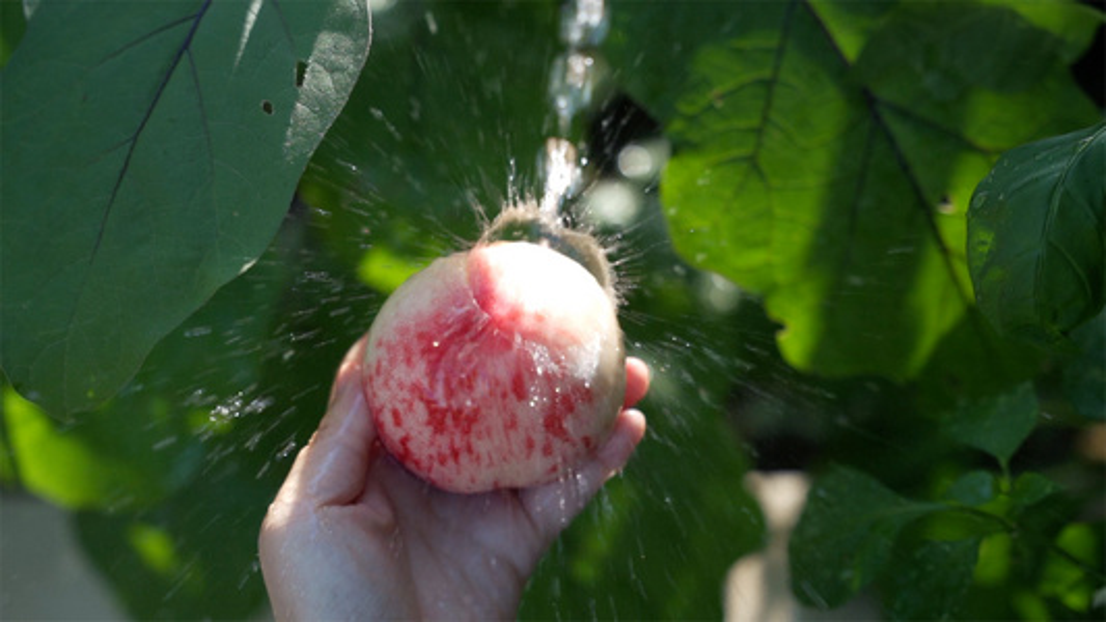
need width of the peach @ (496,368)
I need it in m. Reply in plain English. Approximately 0.076 meters.
